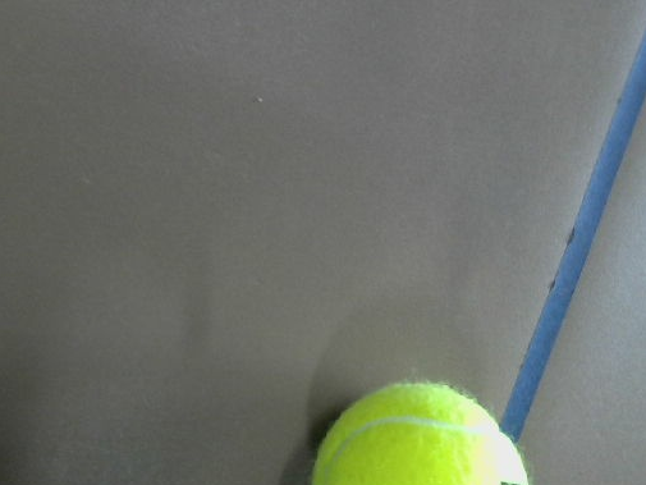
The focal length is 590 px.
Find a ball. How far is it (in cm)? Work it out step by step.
Position in the image: (416, 452)
Edges: (319, 452), (517, 452)
Size in pixels = 517 − 319 = 198 px
Actual size ≈ 6.1 cm
Depth = focal length × actual size / size in pixels = 590 × 6.1 / 198 = 18.2 cm
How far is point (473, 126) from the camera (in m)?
0.221
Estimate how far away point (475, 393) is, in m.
0.231
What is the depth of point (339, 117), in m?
0.210
